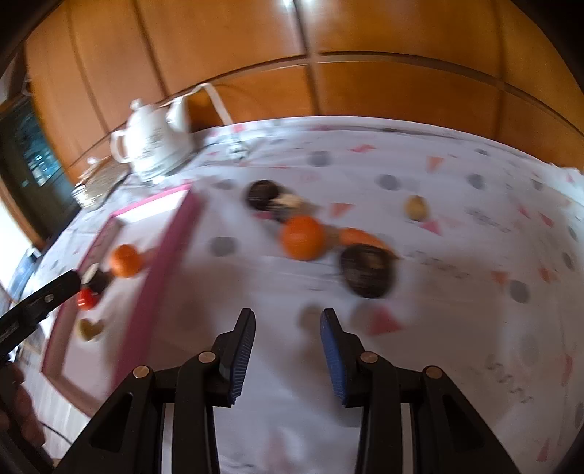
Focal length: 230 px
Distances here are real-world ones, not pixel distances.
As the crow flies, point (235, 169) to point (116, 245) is 0.23m.
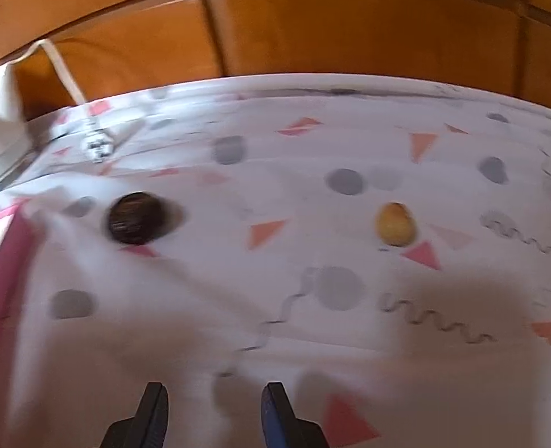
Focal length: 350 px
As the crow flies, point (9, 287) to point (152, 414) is 0.19m.
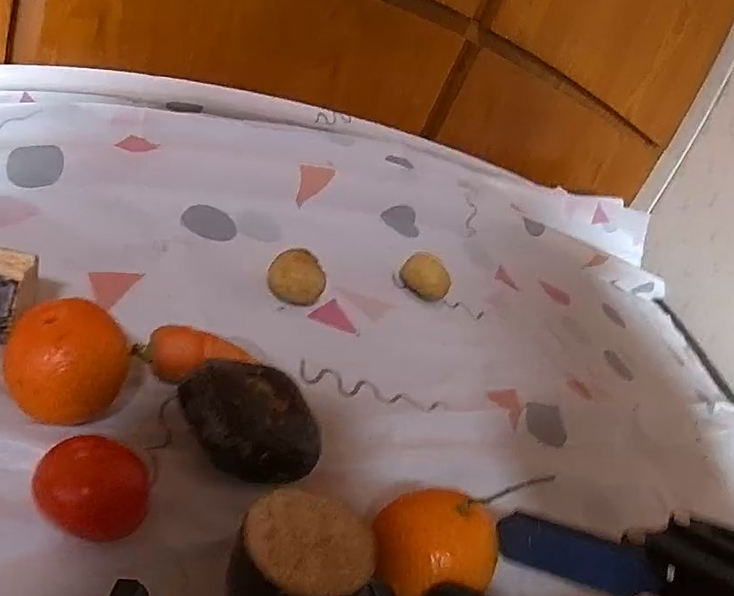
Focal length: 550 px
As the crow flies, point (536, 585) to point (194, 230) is 0.23m.
